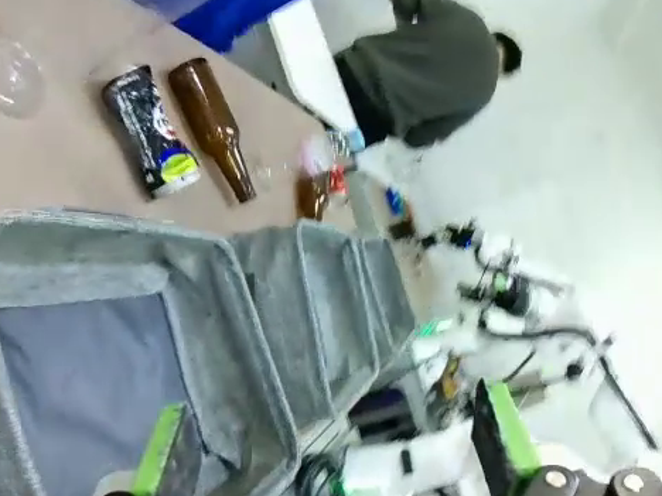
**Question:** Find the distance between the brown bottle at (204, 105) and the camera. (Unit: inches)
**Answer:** around 23.6 in

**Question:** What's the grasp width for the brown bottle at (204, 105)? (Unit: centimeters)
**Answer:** around 5.6 cm

